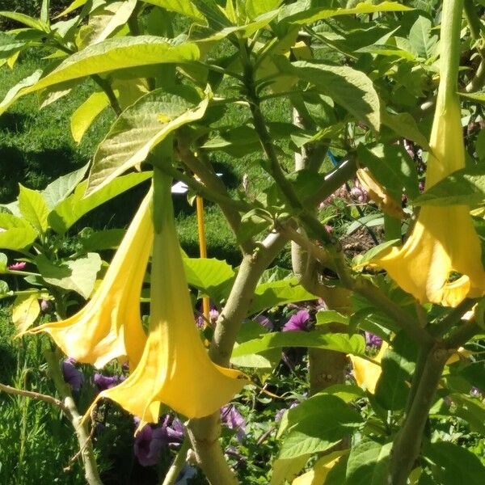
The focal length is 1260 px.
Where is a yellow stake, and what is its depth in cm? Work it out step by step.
Position in the image: (202, 250)
Edge pixels: (199, 196), (205, 325)
Size in the image = √((205 - 199)² + (325 - 196)²) = 129 px
Actual size ≈ 19.6 cm
Depth = focal length × actual size / size in the image = 1260 × 19.6 / 129 = 191.4 cm
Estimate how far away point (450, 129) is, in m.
1.185
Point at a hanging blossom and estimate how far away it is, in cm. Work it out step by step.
Position in the image: (172, 339)
Edge pixels: (160, 174), (177, 411)
Size in the image = √((177 - 160)² + (411 - 174)²) = 238 px
Actual size ≈ 22.9 cm
Depth = focal length × actual size / size in the image = 1260 × 22.9 / 238 = 121.2 cm
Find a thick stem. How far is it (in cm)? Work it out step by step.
Position in the image: (221, 357)
Edge pixels: (207, 478), (267, 236)
Size in the image = √((267 - 207)² + (478 - 236)²) = 249 px
Actual size ≈ 31.3 cm
Depth = focal length × actual size / size in the image = 1260 × 31.3 / 249 = 158.4 cm
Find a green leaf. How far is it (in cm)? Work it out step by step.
Position in the image: (303, 342)
Edge pixels: (234, 350), (364, 340)
Size in the image = √((364 - 234)² + (350 - 340)²) = 130 px
Actual size ≈ 16.6 cm
Depth = focal length × actual size / size in the image = 1260 × 16.6 / 130 = 160.9 cm
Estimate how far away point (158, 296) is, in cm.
122.9
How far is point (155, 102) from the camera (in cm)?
113.8
